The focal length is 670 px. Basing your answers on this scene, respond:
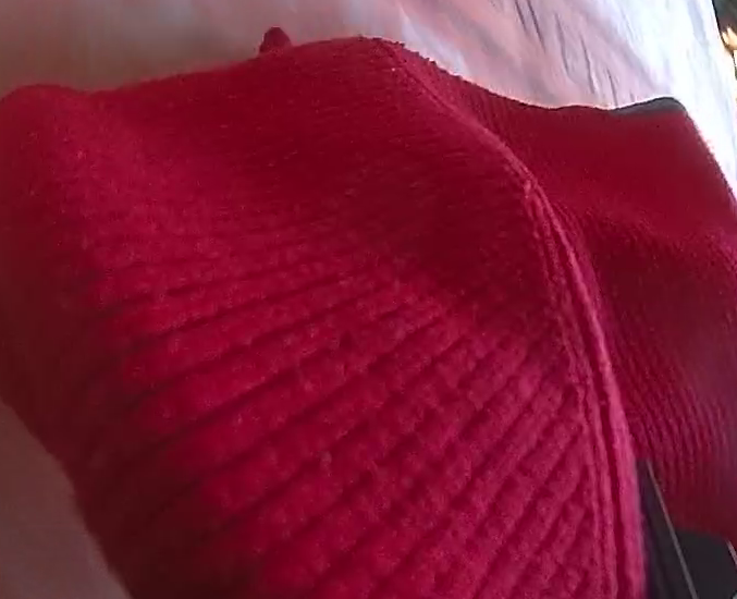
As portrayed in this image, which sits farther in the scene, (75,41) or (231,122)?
(75,41)

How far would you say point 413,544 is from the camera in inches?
2.83

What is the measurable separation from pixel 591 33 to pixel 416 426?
41.3 cm

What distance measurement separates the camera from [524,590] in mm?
74

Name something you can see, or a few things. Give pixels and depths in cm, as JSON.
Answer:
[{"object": "red knitted garment", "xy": [349, 368], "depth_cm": 8.3}]

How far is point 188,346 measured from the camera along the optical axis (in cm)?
7.5

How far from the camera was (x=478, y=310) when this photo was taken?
9.7 centimetres

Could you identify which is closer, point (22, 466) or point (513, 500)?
point (513, 500)

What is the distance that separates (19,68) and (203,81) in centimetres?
4.7

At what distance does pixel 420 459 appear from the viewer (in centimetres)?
7.8

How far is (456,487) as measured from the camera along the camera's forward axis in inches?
3.07

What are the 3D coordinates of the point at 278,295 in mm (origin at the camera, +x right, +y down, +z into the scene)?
(-12, -1, 86)

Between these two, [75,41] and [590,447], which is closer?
[590,447]

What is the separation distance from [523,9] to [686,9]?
1.771ft

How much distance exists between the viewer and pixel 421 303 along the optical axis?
0.311 feet

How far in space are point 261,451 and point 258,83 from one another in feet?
0.250

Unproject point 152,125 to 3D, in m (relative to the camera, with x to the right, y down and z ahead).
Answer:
(-0.038, -0.029, 0.107)

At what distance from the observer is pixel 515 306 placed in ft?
0.328
